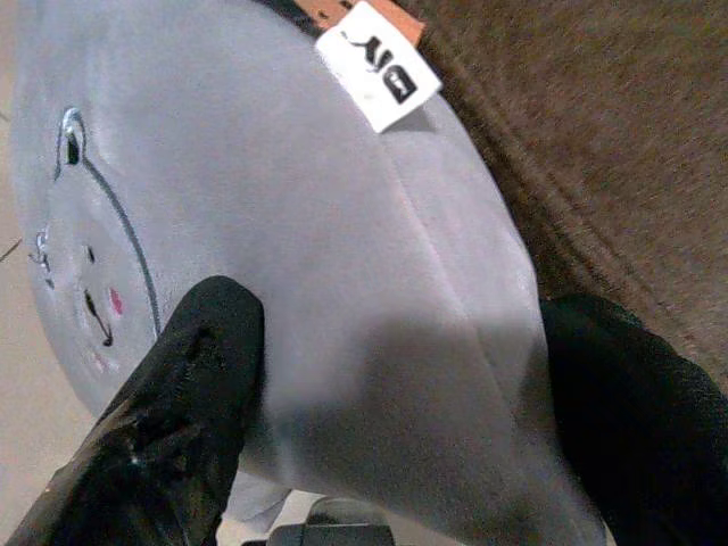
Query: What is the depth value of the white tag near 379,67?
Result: 3.3 in
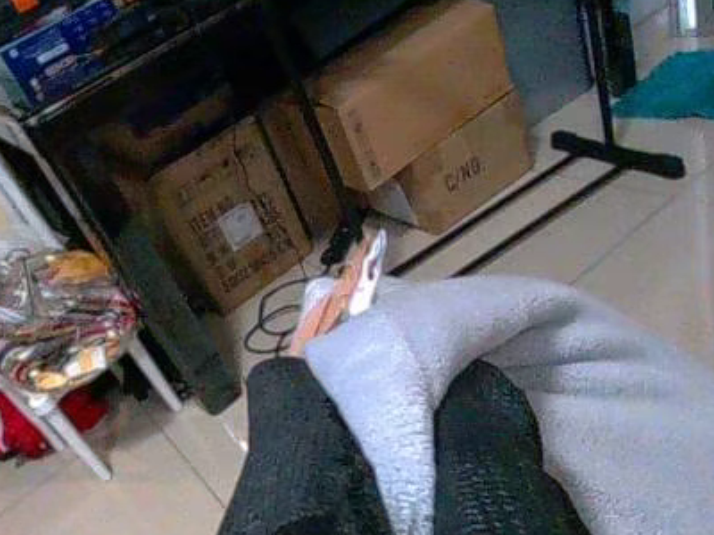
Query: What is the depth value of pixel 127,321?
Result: 52.8 in
